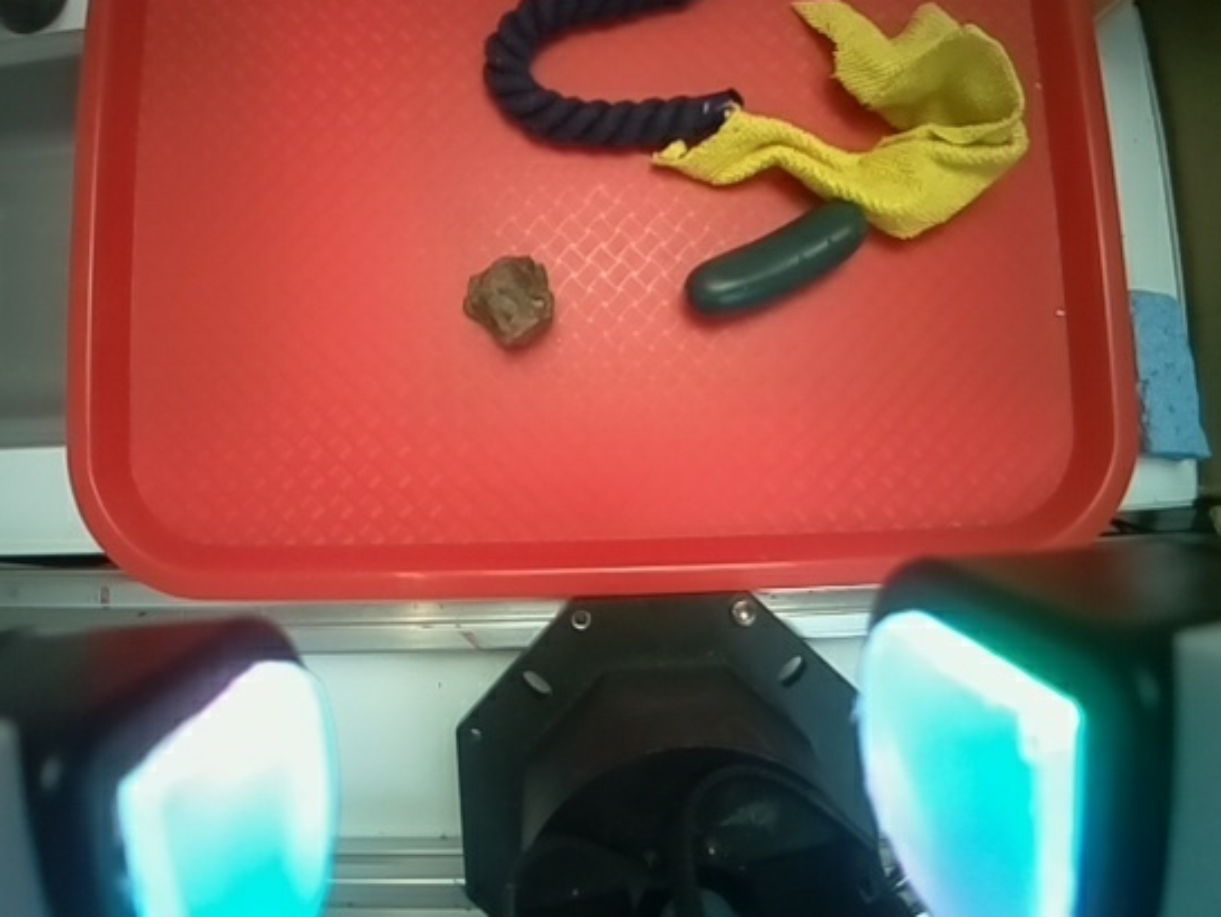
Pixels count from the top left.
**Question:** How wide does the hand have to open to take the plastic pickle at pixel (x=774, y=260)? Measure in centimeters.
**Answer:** 2.2 cm

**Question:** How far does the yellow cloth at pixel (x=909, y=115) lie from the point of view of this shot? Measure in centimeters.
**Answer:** 28.6 cm

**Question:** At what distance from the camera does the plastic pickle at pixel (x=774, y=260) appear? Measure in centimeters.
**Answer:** 27.3 cm

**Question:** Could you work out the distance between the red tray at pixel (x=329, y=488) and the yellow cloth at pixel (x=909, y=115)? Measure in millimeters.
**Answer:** 271 mm

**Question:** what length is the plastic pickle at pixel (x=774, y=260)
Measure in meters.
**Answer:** 0.074 m

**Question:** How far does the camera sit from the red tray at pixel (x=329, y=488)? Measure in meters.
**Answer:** 0.286 m

